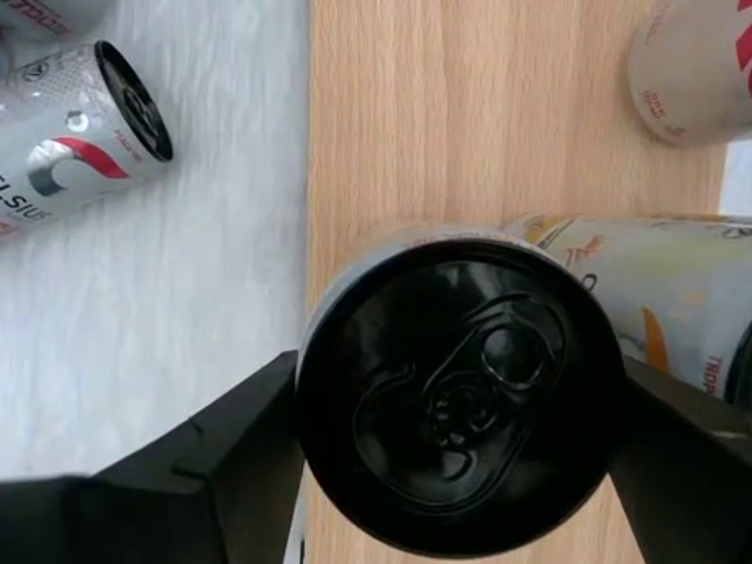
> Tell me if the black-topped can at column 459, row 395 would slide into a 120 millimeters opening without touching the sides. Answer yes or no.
Yes.
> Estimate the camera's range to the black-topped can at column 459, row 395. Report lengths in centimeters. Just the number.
9.2
